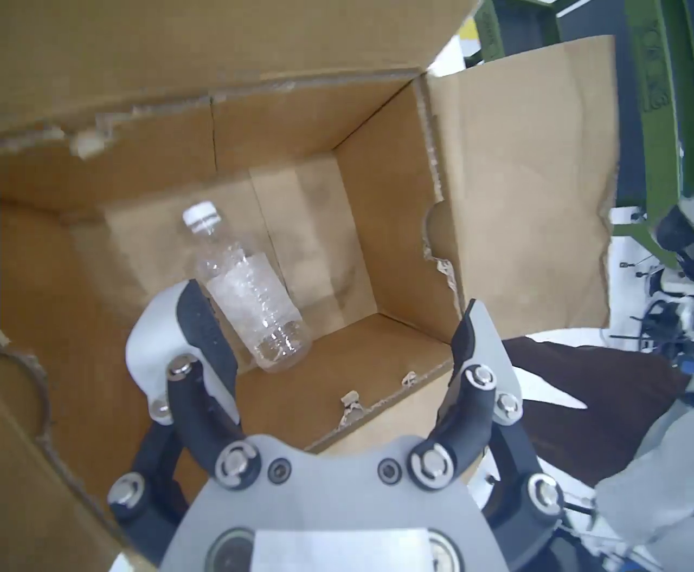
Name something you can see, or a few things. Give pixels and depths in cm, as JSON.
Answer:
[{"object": "bottle", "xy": [246, 303], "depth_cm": 26.2}, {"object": "box", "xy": [378, 218], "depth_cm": 29.2}]

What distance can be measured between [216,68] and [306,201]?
0.643ft

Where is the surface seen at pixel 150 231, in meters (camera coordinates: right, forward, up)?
(-0.186, 0.251, 0.058)

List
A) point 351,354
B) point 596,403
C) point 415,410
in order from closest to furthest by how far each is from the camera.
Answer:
point 415,410 → point 351,354 → point 596,403

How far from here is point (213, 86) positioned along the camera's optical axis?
128mm

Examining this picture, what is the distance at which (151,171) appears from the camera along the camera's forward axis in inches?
7.69

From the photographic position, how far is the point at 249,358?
1.016 ft

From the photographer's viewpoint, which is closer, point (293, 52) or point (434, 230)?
point (293, 52)

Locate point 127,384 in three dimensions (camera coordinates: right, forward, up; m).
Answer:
(-0.186, 0.218, -0.083)

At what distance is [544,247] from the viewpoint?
0.211m

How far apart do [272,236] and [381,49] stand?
20.6 centimetres

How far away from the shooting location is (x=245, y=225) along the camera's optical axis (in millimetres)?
290

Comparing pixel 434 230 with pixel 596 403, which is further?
pixel 596 403

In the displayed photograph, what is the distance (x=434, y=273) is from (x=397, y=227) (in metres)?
0.062

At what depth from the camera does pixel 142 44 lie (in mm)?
94

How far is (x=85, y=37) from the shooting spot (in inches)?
3.22

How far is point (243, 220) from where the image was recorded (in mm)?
288

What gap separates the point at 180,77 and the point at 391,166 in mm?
174
